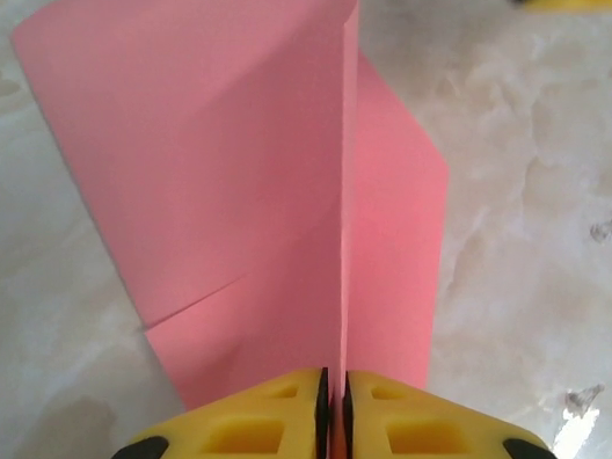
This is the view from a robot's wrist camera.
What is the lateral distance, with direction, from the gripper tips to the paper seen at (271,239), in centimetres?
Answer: It's 1.8 cm left.
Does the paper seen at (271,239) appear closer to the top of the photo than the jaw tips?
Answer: Yes.
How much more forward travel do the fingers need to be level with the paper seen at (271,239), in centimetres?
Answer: 4.1 cm along the approach axis.
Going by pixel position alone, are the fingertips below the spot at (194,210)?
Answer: Yes.
